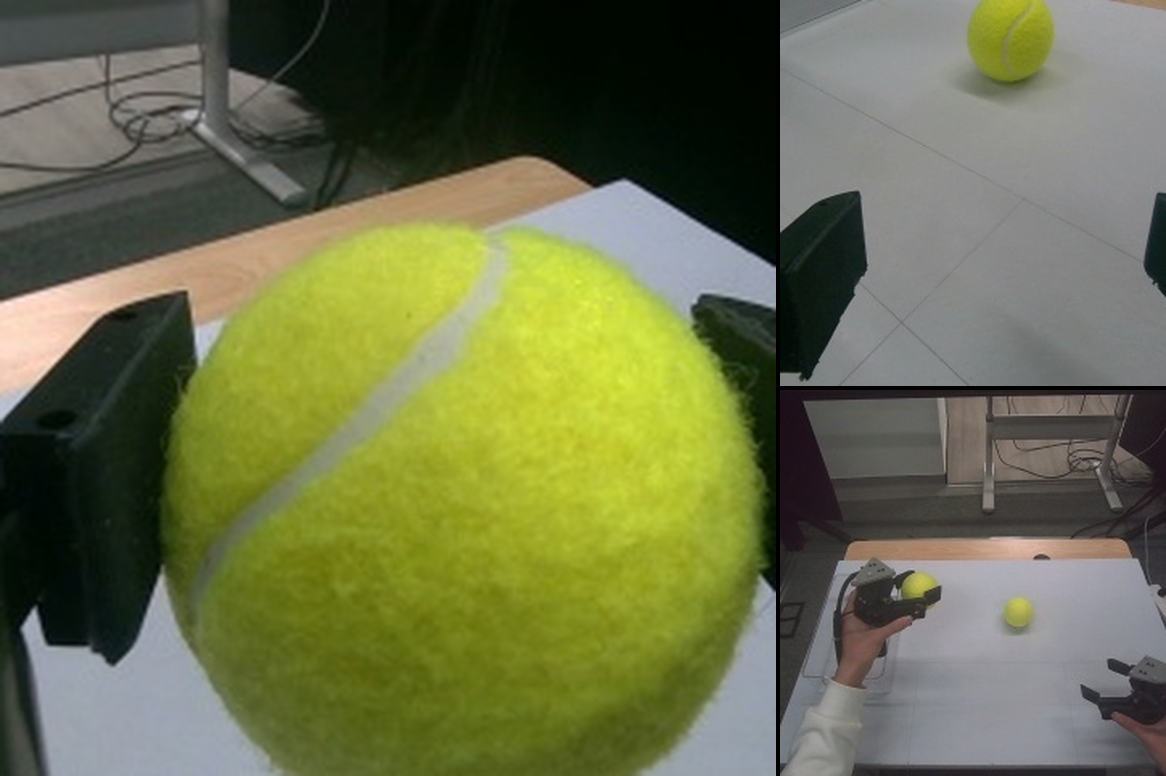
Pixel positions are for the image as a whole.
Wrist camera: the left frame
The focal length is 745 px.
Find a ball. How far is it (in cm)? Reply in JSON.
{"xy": [463, 514], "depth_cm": 6.8}
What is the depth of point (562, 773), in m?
0.07
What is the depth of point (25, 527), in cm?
7.8
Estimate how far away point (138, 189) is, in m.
1.84
